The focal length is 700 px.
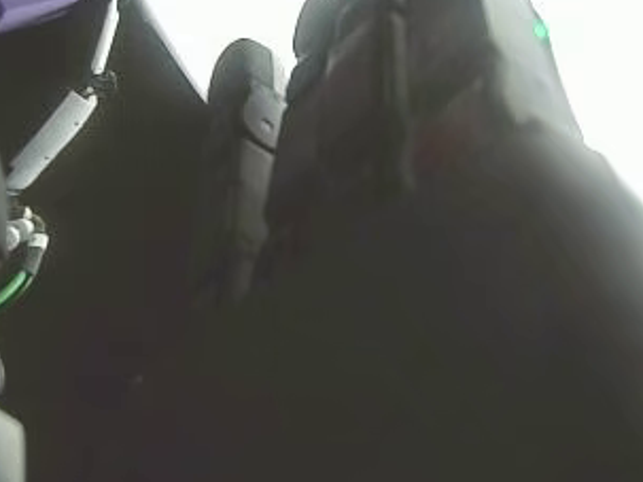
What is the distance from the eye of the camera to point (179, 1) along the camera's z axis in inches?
26.14

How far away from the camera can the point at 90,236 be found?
0.856 m

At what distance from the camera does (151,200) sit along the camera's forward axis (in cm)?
85.9

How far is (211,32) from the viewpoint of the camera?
67.8cm

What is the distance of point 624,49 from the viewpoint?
500 mm
